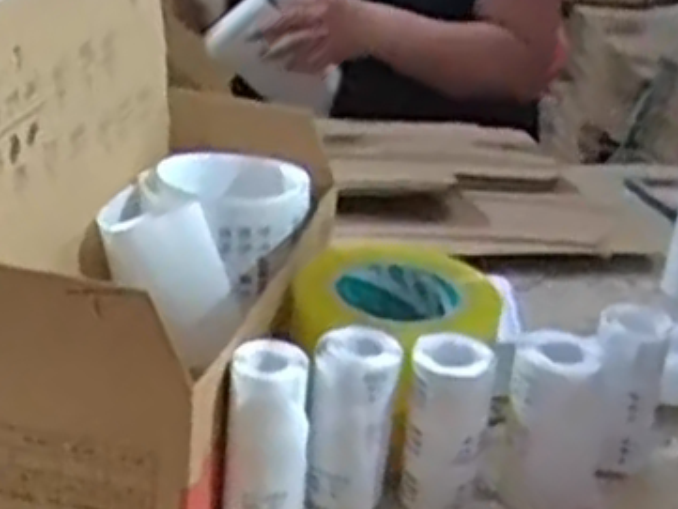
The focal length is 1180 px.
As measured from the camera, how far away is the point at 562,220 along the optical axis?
1.19 m

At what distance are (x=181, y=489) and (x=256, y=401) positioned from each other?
58 millimetres

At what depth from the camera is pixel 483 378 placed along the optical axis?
2.092 feet

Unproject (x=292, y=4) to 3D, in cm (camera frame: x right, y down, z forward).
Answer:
(-5.6, -29.8, 140.6)

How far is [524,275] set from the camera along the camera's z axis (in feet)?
3.37

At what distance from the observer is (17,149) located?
0.64 metres

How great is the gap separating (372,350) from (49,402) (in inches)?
6.85

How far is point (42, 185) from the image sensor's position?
66.7 cm

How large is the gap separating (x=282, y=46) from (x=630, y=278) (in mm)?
581

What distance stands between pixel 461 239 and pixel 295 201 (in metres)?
0.31

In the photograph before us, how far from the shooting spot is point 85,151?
72.7 cm

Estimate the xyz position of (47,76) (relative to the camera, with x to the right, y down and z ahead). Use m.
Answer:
(-0.163, -0.100, 0.663)

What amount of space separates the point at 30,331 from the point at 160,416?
7.6 centimetres

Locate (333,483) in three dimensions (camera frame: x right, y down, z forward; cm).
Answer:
(-0.3, 12.7, 65.8)

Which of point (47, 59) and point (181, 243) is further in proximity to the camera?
point (181, 243)

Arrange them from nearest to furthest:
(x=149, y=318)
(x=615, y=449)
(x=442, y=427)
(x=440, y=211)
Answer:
1. (x=149, y=318)
2. (x=442, y=427)
3. (x=615, y=449)
4. (x=440, y=211)

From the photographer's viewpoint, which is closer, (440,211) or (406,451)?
(406,451)

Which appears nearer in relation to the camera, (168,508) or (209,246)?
(168,508)

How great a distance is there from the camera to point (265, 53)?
143.7cm

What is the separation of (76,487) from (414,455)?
0.18 meters

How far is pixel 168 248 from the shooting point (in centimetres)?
74.8

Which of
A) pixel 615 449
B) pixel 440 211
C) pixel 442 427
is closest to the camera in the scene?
pixel 442 427

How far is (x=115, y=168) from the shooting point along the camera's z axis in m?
0.79
